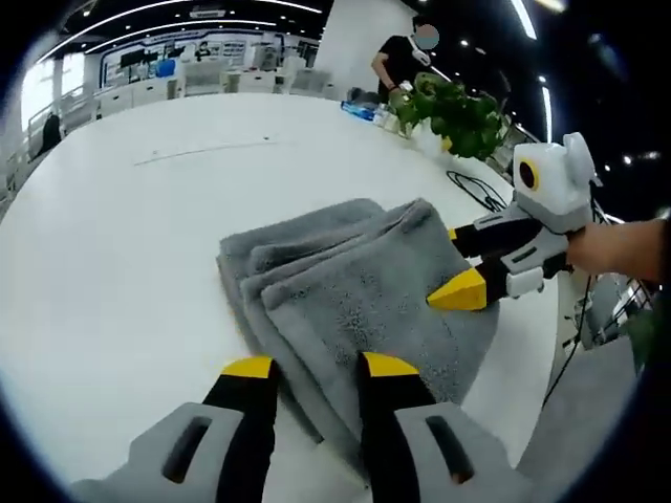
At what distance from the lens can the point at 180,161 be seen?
245 mm

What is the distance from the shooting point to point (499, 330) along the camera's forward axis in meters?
0.193

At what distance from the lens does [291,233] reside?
163 millimetres

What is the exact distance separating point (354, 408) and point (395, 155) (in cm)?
52.0

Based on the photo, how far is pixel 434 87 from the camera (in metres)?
0.476

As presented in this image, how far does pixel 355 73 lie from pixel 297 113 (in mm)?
2515

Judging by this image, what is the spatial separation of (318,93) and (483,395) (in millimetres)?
2934

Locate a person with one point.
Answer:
[404, 58]

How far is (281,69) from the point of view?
2066 millimetres

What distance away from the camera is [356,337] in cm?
11.7

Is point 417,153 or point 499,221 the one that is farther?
point 417,153

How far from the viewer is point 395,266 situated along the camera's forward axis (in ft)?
0.489

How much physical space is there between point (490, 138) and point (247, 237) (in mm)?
674

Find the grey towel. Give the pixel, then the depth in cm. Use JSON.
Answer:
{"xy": [351, 289], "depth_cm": 13.1}

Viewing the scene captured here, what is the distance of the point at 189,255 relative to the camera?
0.517 ft

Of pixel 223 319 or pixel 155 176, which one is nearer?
pixel 223 319

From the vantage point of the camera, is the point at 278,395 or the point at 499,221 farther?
the point at 499,221

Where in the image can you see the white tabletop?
(126, 231)

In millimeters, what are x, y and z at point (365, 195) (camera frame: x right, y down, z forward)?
(51, -82, 292)

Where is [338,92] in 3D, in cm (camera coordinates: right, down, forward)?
(13.5, -213.3, 234.7)

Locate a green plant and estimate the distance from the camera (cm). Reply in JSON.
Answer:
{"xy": [457, 110], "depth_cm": 44.3}
